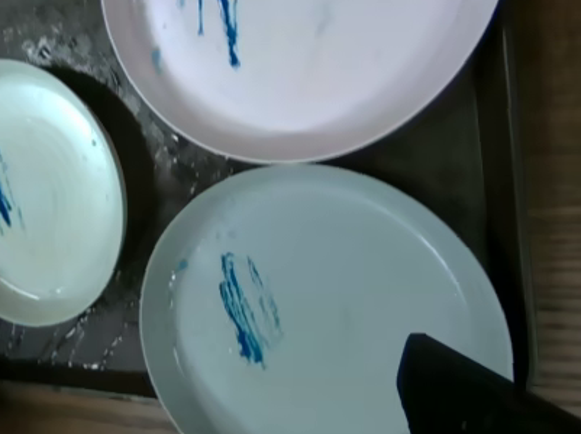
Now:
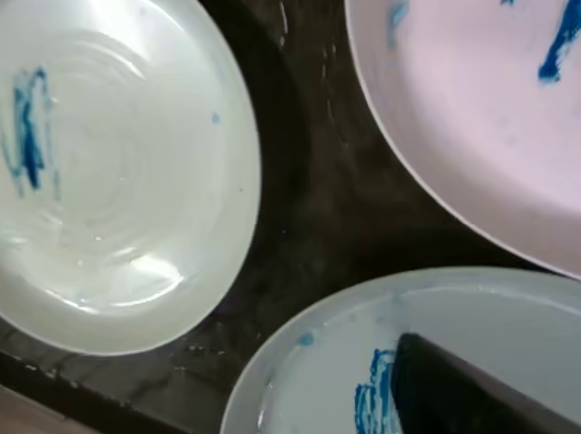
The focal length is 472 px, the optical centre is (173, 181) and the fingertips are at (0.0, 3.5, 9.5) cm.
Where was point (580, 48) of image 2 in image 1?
[241, 46]
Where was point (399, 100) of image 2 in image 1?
[171, 100]
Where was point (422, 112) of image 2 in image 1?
[189, 103]
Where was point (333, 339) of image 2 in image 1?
[198, 258]
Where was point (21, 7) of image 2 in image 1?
out of view
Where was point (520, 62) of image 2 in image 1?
[220, 61]
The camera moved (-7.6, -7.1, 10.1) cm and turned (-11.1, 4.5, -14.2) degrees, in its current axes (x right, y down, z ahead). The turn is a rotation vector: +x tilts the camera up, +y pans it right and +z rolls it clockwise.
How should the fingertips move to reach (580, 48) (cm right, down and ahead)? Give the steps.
Match in image 1: (241, 46)
Lens distortion: small
Without the rotation = (241, 46) rotated by (11.1, -4.5, 14.2) degrees = (252, -39)
Shift in x = 252 - 580 = -328 px
Pixels from centre = 252 - 173 = 79 px
Depth = (focal length × move right - pixels from centre × move ahead) / shift = (472 × (-7.6) - 79 × 10.1) / (-328) = (-3587.2 - 797.9) / (-328) = -4385.1 / (-328) = 13.4 cm
Right of the camera = (x - centre x) × depth / focal length = (580 - 173) × 13.4 / 472 = 11.6 cm
Down from the camera = (y - centre y) × depth / focal length = (48 - 181) × 13.4 / 472 = -3.8 cm
From the fingertips = (right, down, depth) - fingertips = (11.6, -3.8, 13.4) - (0.0, 3.5, 9.5) = (11.6, -7.3, 3.9) cm
Would closing now pinch that exact spot? no
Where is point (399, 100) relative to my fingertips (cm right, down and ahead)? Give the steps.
Match in image 1: (171, 100)
Lens distortion: small
Without the rotation = (171, 100) rotated by (11.1, -4.5, 14.2) degrees = (166, -1)
Shift in x = 166 - 399 = -233 px
Pixels from centre = 166 - 173 = -7 px
Depth = (focal length × move right - pixels from centre × move ahead) / shift = (472 × (-7.6) - (-7) × 10.1) / (-233) = (-3587.2 - (-70.7)) / (-233) = -3516.5 / (-233) = 15.1 cm
Right of the camera = (x - centre x) × depth / focal length = (399 - 173) × 15.1 / 472 = 7.2 cm
Down from the camera = (y - centre y) × depth / focal length = (100 - 181) × 15.1 / 472 = -2.6 cm
From the fingertips = (right, down, depth) - fingertips = (7.2, -2.6, 15.1) - (0.0, 3.5, 9.5) = (7.2, -6.1, 5.6) cm
Would closing now pinch that exact spot? no
